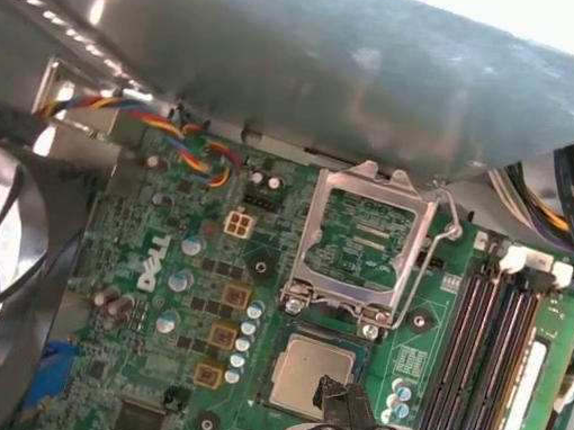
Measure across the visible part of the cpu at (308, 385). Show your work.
Actual span ≈ 3.3 cm
Edges: (299, 412), (323, 342)
Apparent span = √((323 - 299)² + (412 - 342)²) = 74 px
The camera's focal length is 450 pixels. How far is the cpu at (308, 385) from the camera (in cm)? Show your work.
Depth = focal length × actual span / apparent span = 450 × 3.3 / 74 = 20.1 cm
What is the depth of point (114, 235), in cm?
20.0
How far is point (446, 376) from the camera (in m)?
0.197
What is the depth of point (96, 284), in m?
0.200
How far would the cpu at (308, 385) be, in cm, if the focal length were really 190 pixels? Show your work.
Depth = focal length × actual span / apparent span = 190 × 3.3 / 74 = 8.5 cm
